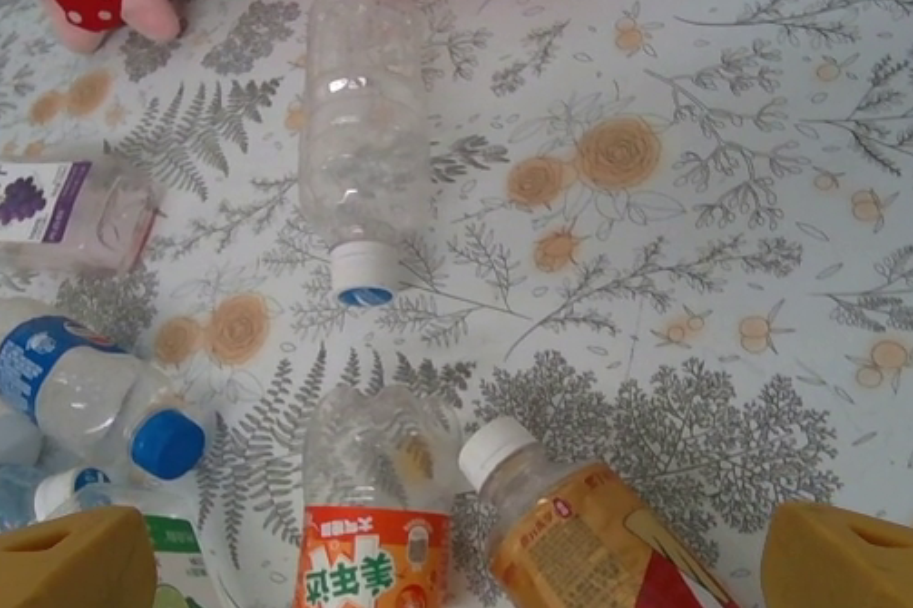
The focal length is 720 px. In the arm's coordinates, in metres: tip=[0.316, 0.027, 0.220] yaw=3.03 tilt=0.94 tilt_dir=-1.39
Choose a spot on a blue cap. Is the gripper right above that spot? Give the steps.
Blue cap: pixel (167, 445)
Where the gripper would land: (635, 576)
Offset right in the picture ≈ -0.211 m
Offset up in the picture ≈ 0.061 m
Picture right, in the arm's axes = (cos(yaw), sin(yaw)) = (cos(3.03), sin(3.03)) = (-0.994, 0.111)
Picture up, in the arm's axes = (-sin(yaw), cos(yaw)) = (-0.111, -0.994)
Move = offset right × picture right + offset up × picture up = -0.211 × (-0.994, 0.111) + 0.061 × (-0.111, -0.994) = (0.203, -0.084) m
Goal = tip + move = (0.316, 0.027) + (0.203, -0.084) = (0.519, -0.057) m
Distance to move = √(0.203² + (-0.084)²) = 0.220 m
Lined up (within 0.02 m)? 0.220 ≥ 0.02, so no
